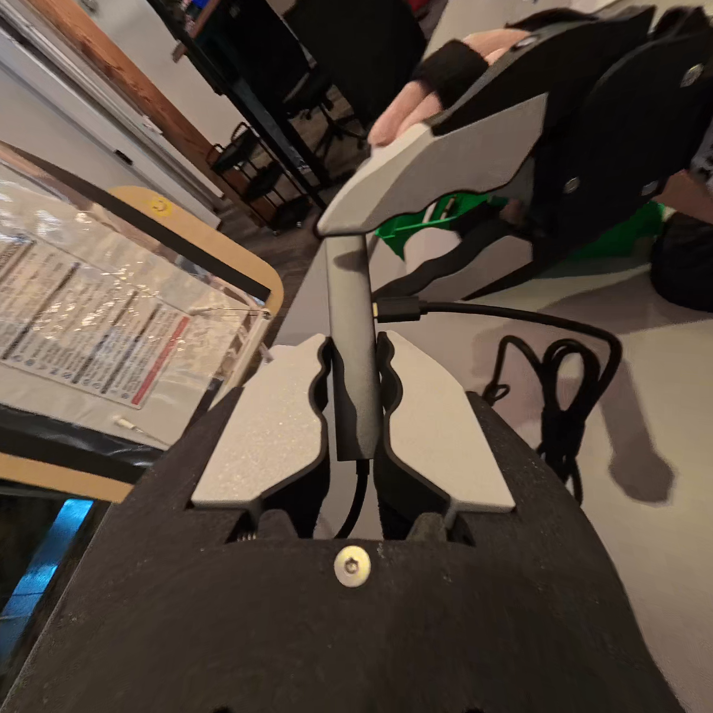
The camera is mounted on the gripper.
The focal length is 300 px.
Which is further into the scene, pixel (430, 475) or the white table seen at (656, 578)? the white table seen at (656, 578)
what depth is pixel (485, 171) at
Use centimeters. 11.8 cm
Tell me the distance between the camera and the grey hub seen at (351, 339). Use centimeters. 13.4 cm
Find the distance between pixel (234, 643) and the camera. Use centimeters. 4.1 cm
Is pixel (364, 436) or pixel (260, 153) the nearer one? pixel (364, 436)
I want to know how far pixel (255, 208) is from the camera. Use centimeters. 270.5 cm
need distance the white table seen at (656, 578) to the grey hub seen at (351, 339)
Use centimeters. 28.2 cm
